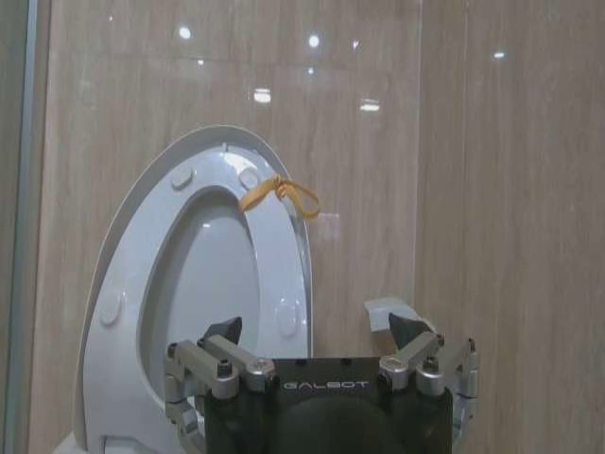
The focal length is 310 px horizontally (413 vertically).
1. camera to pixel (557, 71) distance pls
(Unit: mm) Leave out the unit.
307
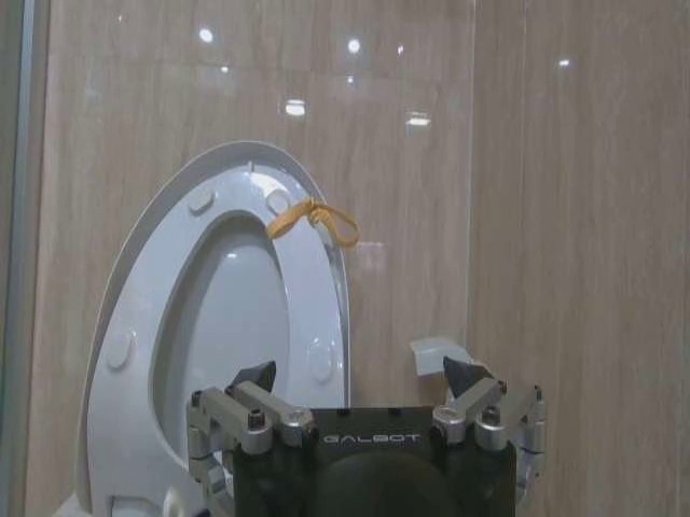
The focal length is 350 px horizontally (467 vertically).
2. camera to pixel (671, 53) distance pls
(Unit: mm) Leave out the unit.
265
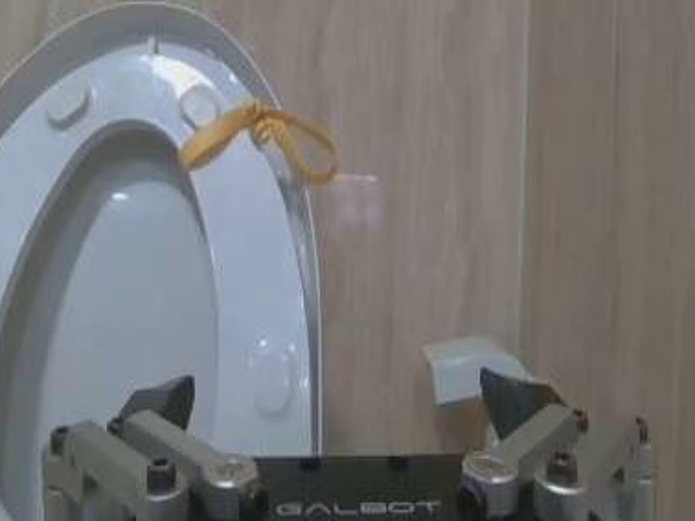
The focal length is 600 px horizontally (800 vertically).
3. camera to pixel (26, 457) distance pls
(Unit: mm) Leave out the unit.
535
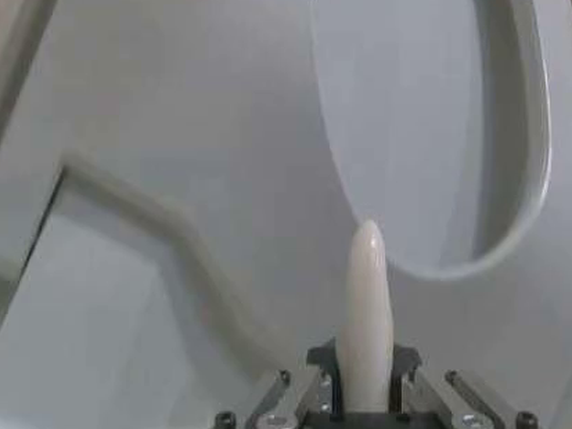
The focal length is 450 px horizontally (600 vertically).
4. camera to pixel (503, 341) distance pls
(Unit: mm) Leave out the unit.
290
